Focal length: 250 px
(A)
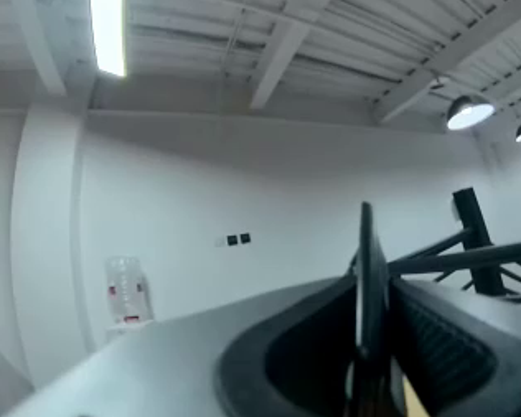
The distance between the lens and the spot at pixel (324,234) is eight feet.
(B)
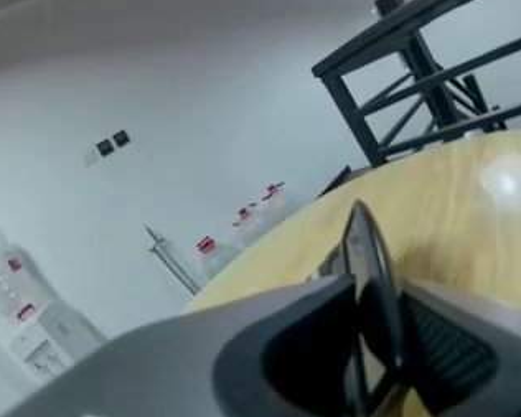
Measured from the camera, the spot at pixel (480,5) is seven feet away.
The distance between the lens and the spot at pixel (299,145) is seven feet.
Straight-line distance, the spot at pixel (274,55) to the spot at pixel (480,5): thirteen feet.
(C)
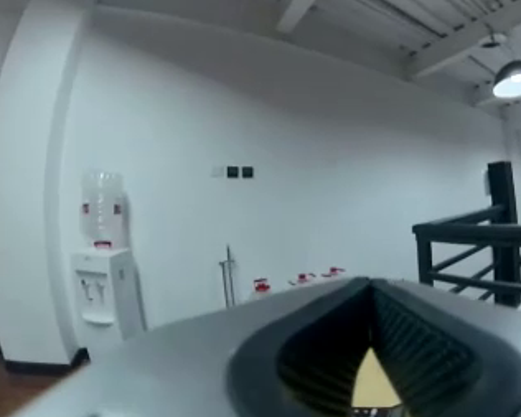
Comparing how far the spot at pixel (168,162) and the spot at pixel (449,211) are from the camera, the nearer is the spot at pixel (168,162).
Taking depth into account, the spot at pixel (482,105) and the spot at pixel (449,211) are eight feet apart.
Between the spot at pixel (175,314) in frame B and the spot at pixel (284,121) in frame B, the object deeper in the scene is the spot at pixel (284,121) in frame B.
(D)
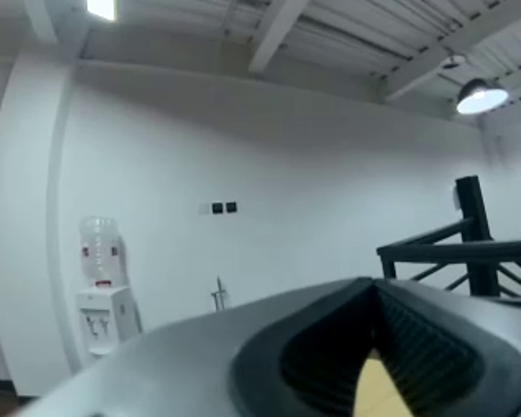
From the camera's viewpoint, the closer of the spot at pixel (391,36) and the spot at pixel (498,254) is the spot at pixel (498,254).
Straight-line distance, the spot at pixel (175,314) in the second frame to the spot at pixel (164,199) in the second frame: two feet.
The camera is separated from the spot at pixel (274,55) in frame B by seven feet.
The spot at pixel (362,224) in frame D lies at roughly eight feet from the camera.
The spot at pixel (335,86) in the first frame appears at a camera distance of eight feet.
